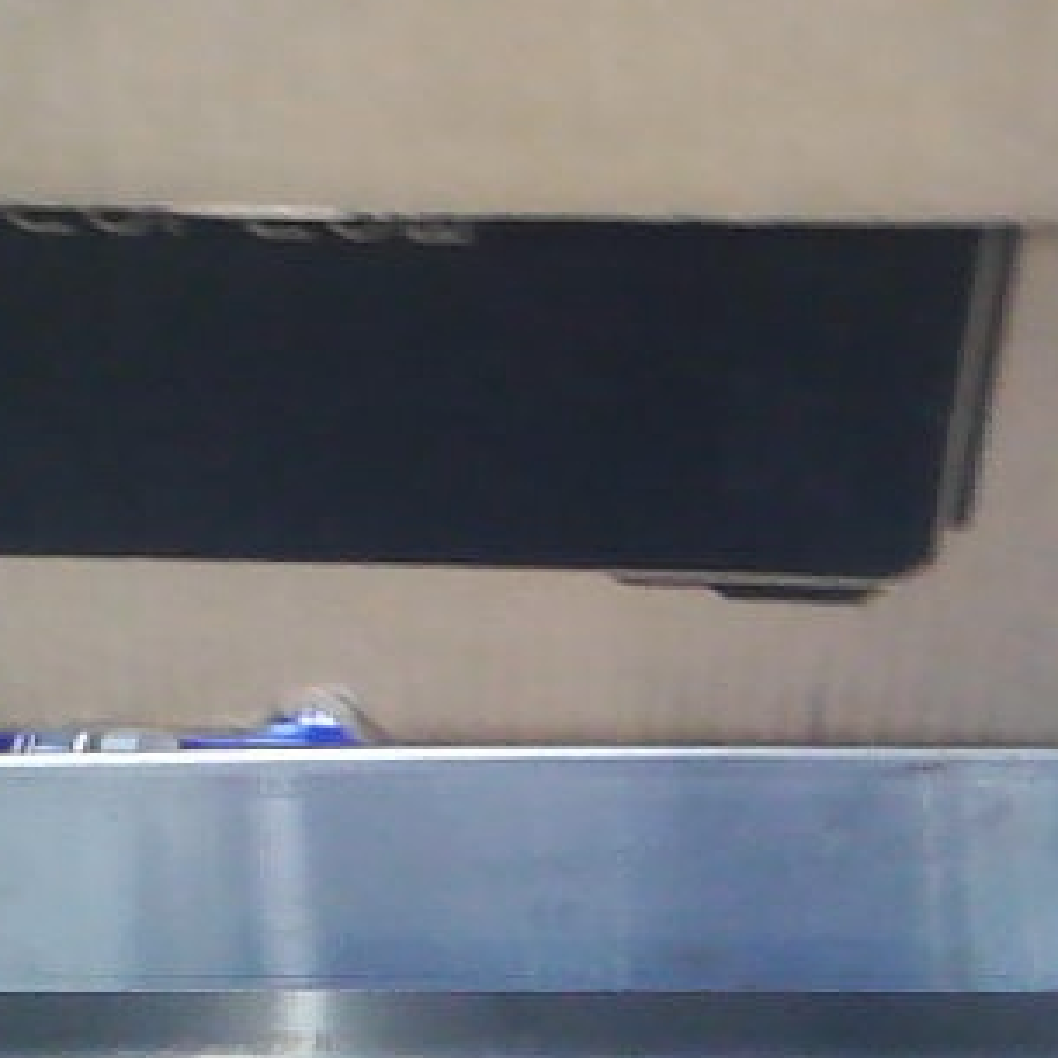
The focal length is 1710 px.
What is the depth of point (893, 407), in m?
0.276
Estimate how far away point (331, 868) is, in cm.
32.8
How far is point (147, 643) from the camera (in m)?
0.305
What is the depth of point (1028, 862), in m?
0.324
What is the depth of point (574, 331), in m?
0.272
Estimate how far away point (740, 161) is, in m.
0.240
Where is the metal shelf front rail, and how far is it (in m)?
(39, 900), 0.331 m
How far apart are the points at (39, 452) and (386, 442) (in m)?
0.058
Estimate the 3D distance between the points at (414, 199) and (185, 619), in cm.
10.1
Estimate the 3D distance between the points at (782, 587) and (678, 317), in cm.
5.6
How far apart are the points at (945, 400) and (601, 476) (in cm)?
5.8
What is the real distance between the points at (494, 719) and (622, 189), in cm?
11.7
